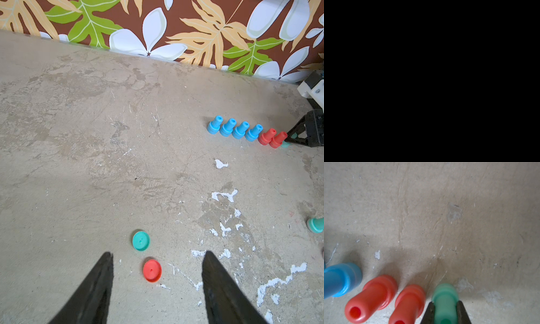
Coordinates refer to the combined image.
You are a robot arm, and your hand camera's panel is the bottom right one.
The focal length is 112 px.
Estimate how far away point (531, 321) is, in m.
0.120
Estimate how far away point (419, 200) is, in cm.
11.2
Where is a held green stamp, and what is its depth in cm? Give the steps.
Position in the image: (444, 313)
Opposite edges: (434, 310), (456, 308)
Apparent span = √((456 − 434)² + (310 − 308)²) = 22 px
Actual span ≈ 1.6 cm
Depth = focal length × actual span ÷ apparent span = 112 × 1.6 ÷ 22 = 8.1 cm
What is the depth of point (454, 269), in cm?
11.5
